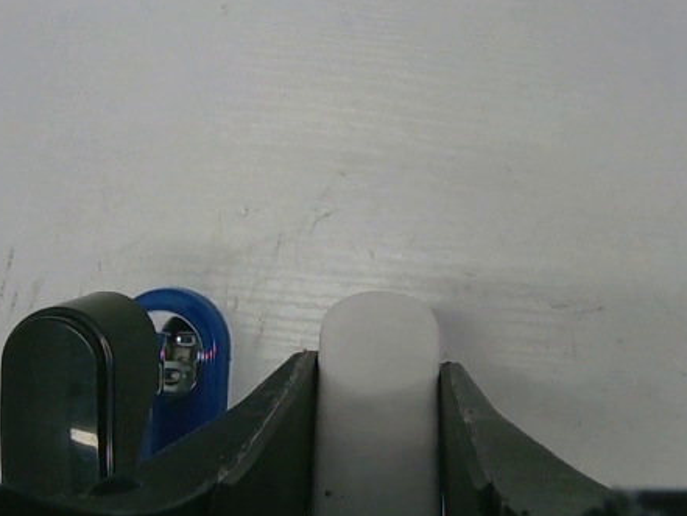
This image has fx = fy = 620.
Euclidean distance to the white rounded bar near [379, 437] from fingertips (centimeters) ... 2.5
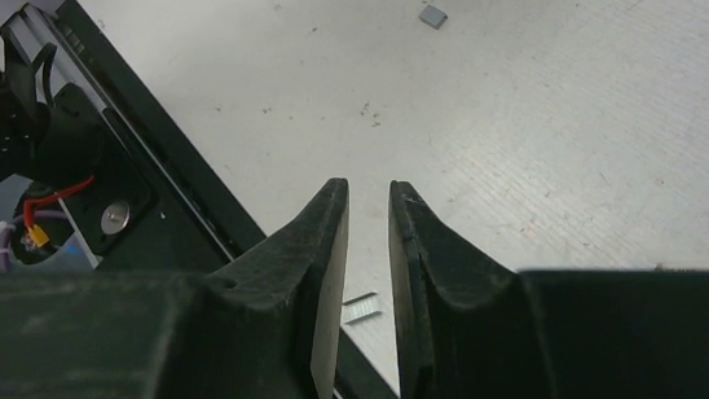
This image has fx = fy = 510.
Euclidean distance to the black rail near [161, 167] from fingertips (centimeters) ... 34.5
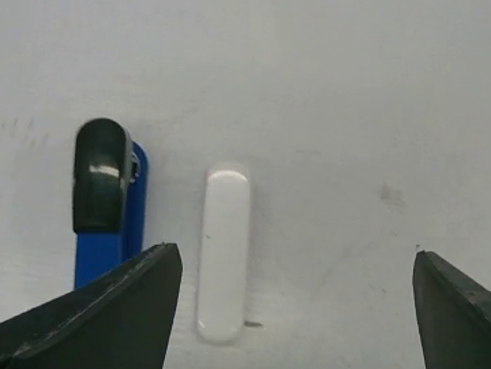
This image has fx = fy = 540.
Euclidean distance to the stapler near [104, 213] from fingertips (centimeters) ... 17.4
